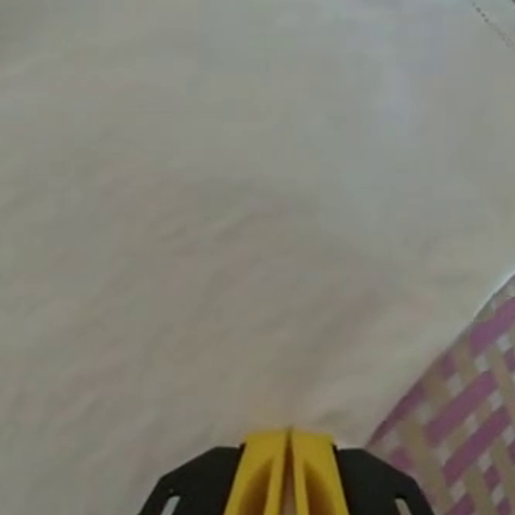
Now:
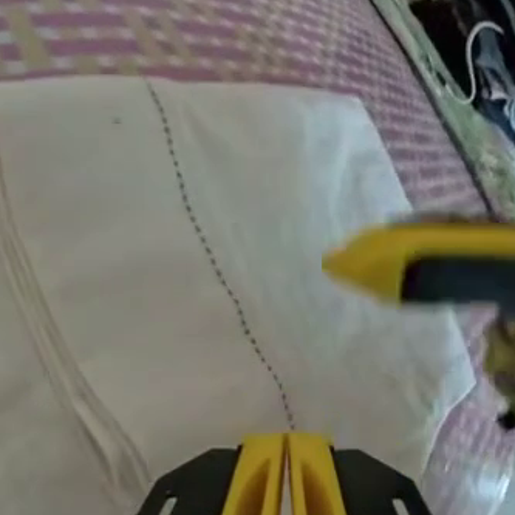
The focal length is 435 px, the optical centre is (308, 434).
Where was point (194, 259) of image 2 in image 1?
[96, 278]
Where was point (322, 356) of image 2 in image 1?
[321, 394]
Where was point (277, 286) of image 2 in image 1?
[244, 296]
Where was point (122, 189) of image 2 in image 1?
out of view
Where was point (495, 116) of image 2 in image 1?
out of view
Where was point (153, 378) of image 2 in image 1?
[29, 462]
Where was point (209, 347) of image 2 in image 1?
[114, 408]
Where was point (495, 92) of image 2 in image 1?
out of view
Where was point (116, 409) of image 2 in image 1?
out of view
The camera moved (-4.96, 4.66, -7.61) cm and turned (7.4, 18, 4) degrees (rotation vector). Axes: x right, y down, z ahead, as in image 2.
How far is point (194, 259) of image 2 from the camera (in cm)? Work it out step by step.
Same point in image 1: (96, 278)
Lens distortion: too large to triangulate
Estimated depth ~ 16.9 cm
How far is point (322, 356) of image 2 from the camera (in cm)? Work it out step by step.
Same point in image 1: (321, 394)
Lens distortion: small
Corrected for the turn = (321, 394) rotated by (-7.4, -18, -4) degrees = (180, 454)
Disparity in x = 180 - 322 = -142 px
Pixels from centre = 180 - 308 = -128 px
Depth = (focal length * move right - pixels from centre * move ahead) / disparity = (435 * (-4.96) - (-128) * (-7.61)) / (-142) = (-2157.6 - 974.08) / (-142) = -3131.68 / (-142) = 22.1 cm
